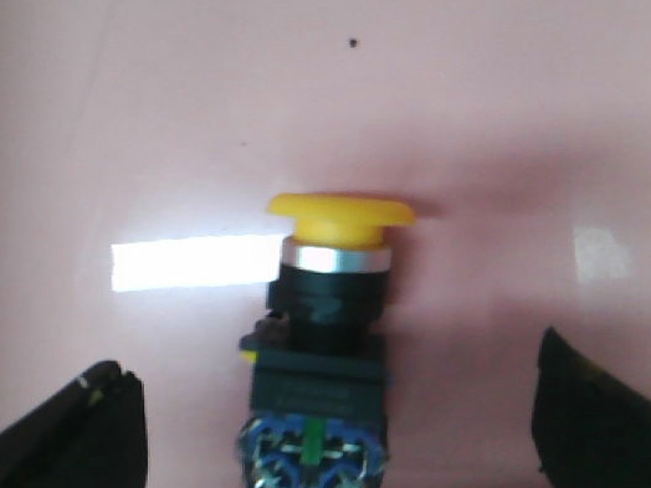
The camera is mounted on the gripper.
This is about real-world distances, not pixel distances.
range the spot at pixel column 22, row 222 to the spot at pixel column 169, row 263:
4.5 cm
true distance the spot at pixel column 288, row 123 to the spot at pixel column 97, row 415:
10.0 cm
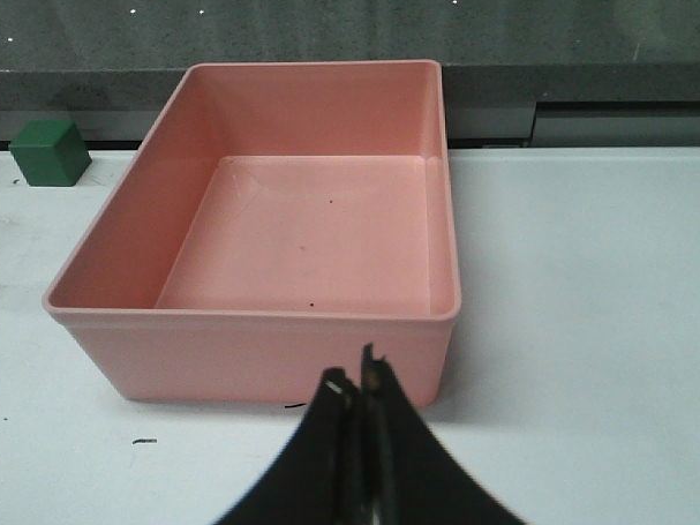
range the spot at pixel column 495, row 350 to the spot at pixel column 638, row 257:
15.8 cm
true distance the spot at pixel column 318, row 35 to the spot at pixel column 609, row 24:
29.4 cm
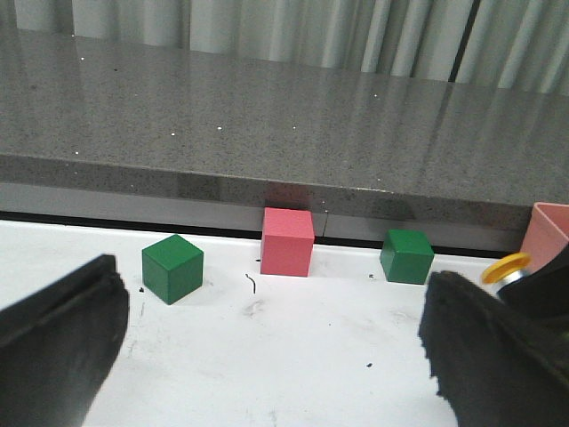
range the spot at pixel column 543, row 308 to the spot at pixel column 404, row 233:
30.4 cm
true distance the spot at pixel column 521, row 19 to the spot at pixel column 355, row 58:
41.4 cm
